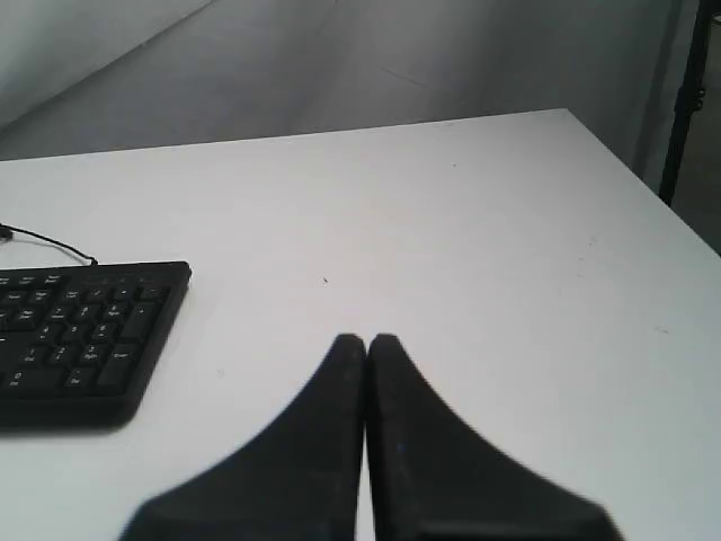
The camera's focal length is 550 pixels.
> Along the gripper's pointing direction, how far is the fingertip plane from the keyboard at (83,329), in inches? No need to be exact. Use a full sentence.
Moving straight along its axis, the tool tip reaches the level of the keyboard at (83,329) after 9 inches.
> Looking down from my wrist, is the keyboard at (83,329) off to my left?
Yes
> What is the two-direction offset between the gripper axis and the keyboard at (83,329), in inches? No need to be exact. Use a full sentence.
Aligning the claw with the keyboard at (83,329) in gripper coordinates takes 7 inches left and 4 inches down.
